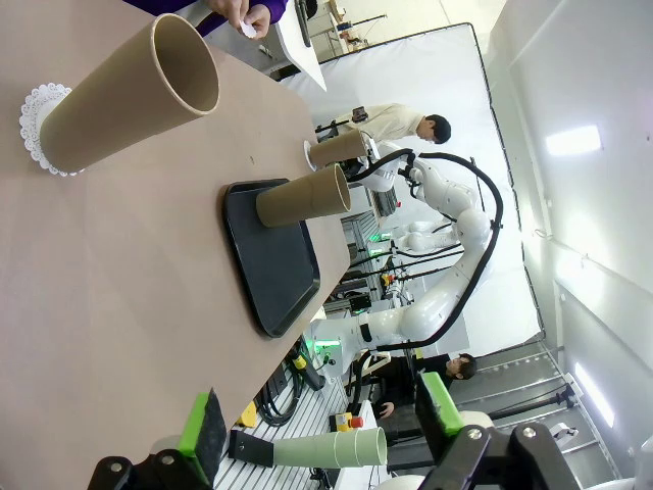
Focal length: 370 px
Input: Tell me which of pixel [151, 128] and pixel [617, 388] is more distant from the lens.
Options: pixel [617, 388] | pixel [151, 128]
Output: pixel [617, 388]
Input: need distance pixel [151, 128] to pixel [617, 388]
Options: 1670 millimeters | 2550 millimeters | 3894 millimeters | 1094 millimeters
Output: 3894 millimeters
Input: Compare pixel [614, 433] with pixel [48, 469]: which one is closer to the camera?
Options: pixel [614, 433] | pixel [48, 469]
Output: pixel [48, 469]
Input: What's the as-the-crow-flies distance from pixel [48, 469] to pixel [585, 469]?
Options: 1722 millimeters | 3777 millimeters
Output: 3777 millimeters
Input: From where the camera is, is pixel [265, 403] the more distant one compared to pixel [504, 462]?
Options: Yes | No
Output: Yes
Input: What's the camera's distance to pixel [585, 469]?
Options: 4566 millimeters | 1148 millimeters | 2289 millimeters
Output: 2289 millimeters
